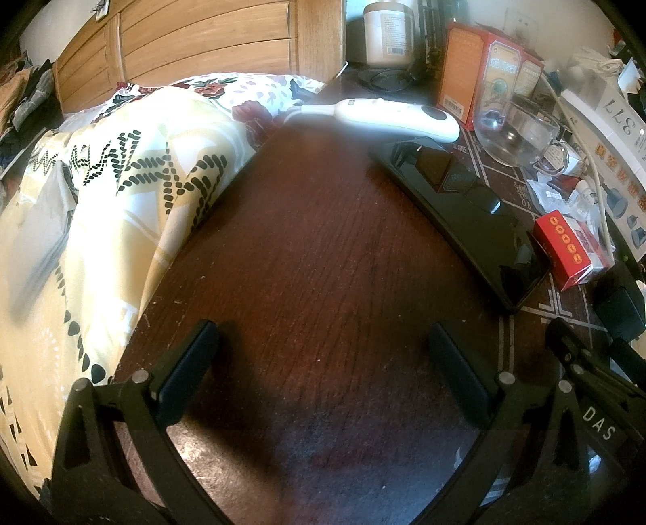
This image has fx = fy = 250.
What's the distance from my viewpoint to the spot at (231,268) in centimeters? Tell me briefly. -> Approximately 13.2 centimetres.
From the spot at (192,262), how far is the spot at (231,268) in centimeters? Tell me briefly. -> Straight line: 2.7 centimetres.
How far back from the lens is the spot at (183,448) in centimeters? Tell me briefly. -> It's about 7.7 centimetres away.
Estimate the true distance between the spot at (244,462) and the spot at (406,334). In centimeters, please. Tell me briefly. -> roughly 9.8 centimetres
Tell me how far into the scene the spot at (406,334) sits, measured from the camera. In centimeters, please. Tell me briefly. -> Estimated at 11.1 centimetres.
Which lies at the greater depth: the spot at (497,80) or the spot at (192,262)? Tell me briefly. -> The spot at (497,80), by depth.
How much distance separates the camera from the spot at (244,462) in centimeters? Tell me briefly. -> It's about 7.6 centimetres away.
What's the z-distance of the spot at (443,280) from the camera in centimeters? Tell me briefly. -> Approximately 12.7 centimetres.
